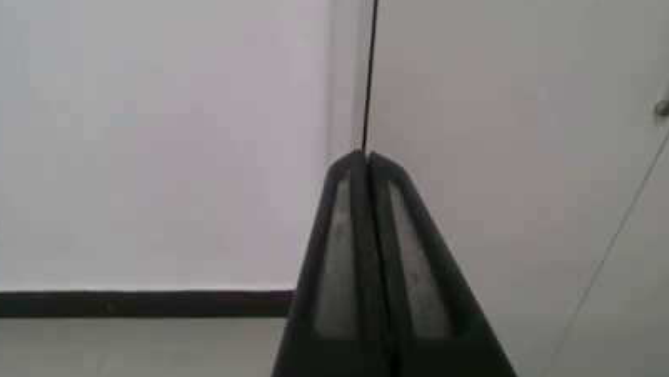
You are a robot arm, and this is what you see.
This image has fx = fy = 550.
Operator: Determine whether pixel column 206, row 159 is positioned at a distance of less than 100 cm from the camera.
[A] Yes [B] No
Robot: A
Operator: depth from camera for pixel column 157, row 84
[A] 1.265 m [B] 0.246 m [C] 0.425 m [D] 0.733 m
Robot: D
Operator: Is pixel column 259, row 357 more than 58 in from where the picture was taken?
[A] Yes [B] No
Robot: B
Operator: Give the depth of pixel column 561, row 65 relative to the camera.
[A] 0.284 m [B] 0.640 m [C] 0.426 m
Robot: C
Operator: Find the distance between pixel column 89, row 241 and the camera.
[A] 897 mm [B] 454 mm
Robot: A
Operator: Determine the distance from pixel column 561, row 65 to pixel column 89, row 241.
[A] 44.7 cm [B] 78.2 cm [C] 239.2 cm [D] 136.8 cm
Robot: B
